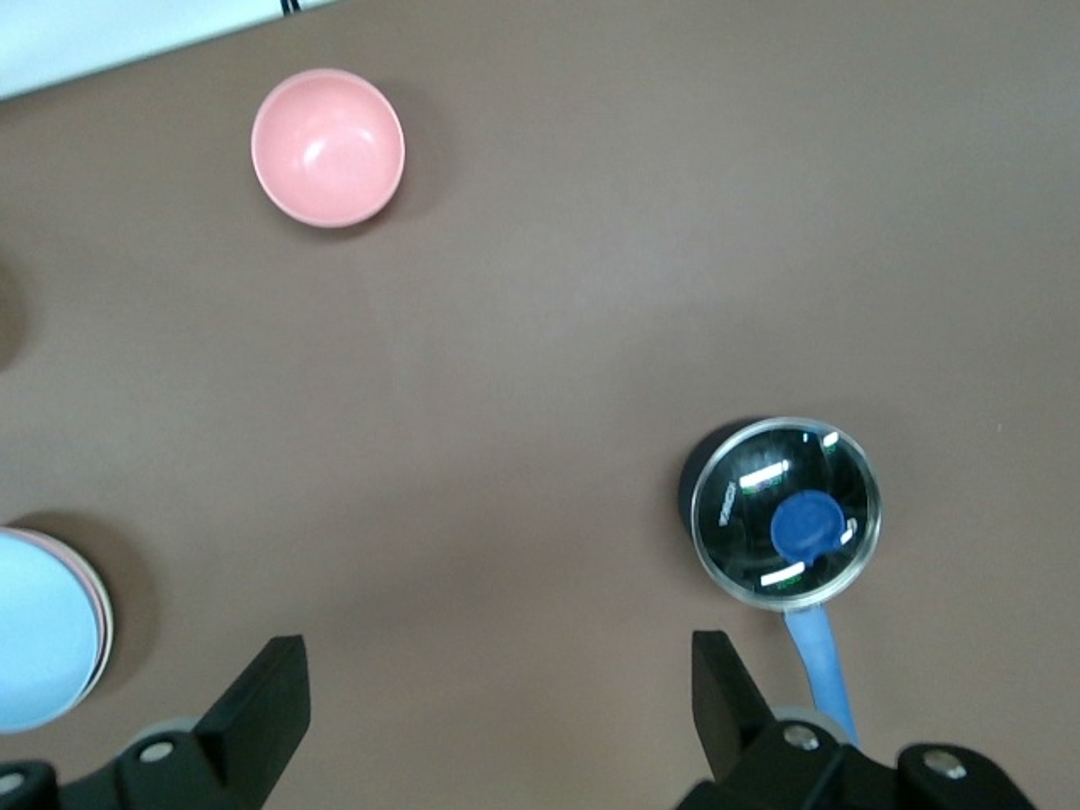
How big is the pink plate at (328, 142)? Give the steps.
True size ≈ 14.0 cm
Opposite edges: (328, 70), (328, 226)
Size in the image = 226 - 70 = 156 px
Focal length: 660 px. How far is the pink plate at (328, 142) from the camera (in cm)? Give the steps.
Distance from the camera = focal length * true size / size in the image = 660 * 14.0 / 156 = 59.2 cm
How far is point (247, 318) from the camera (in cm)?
64.0
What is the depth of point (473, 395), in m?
0.65
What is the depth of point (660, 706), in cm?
67.6
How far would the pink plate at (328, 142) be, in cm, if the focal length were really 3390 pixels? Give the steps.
Distance from the camera = focal length * true size / size in the image = 3390 * 14.0 / 156 = 304.2 cm
